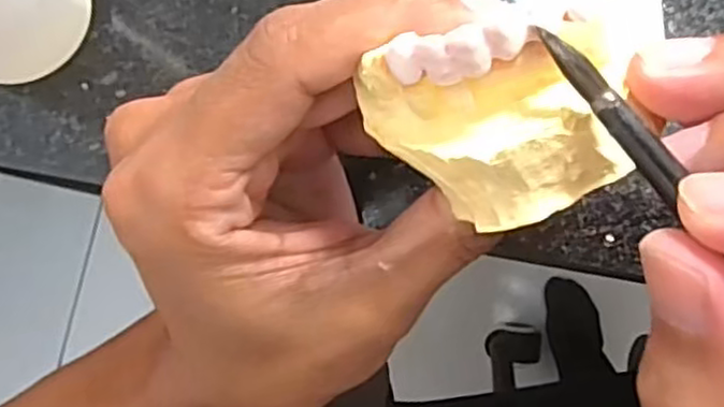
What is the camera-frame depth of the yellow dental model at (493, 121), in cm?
12.6
